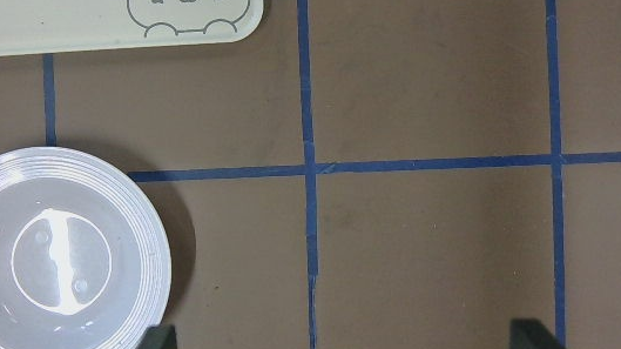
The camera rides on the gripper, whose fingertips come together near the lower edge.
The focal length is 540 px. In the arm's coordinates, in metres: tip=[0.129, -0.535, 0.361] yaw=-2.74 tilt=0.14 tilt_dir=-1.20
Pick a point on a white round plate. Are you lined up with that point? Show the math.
White round plate: pixel (47, 263)
Where the gripper would land: (312, 214)
Gap right in the picture ≈ -0.254 m
Gap up in the picture ≈ -0.042 m
Picture right, in the arm's axes = (cos(yaw), sin(yaw)) = (cos(-2.74), sin(-2.74)) = (-0.920, -0.391)
Picture up, in the arm's axes = (-sin(yaw), cos(yaw)) = (0.391, -0.920)
Move = gap right × picture right + gap up × picture up = -0.254 × (-0.920, -0.391) + (-0.042) × (0.391, -0.920) = (0.217, 0.138) m
New position = tip + move = (0.129, -0.535) + (0.217, 0.138) = (0.346, -0.397) m
Length of the move = √(0.217² + 0.138²) = 0.257 m
Lined up (within 0.02 m)? 0.257 ≥ 0.02, so no
